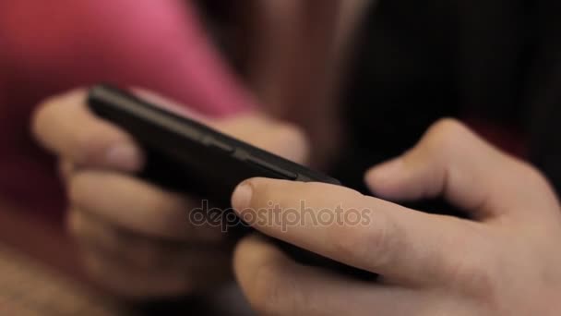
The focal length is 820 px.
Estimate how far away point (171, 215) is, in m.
0.364
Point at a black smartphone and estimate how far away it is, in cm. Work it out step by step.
Pixel: (201, 157)
Edge pixels: (90, 93), (370, 273)
Size in the image = √((370 - 90)² + (273 - 93)²) = 333 px
Real size ≈ 13.0 cm
Depth = focal length · real size / size in the image = 820 · 13.0 / 333 = 32.0 cm
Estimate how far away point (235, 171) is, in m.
0.295
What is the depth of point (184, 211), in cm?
36.7
